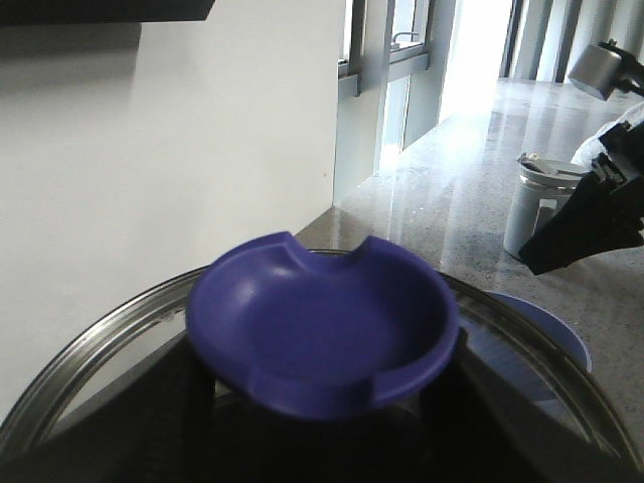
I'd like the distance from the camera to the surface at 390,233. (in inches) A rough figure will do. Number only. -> 29
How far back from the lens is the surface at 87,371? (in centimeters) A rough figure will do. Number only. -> 15
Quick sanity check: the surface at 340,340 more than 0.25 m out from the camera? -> nope
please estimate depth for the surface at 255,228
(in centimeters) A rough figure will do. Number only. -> 61
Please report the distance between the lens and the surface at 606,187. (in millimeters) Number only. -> 311
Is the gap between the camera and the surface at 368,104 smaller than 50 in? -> nope
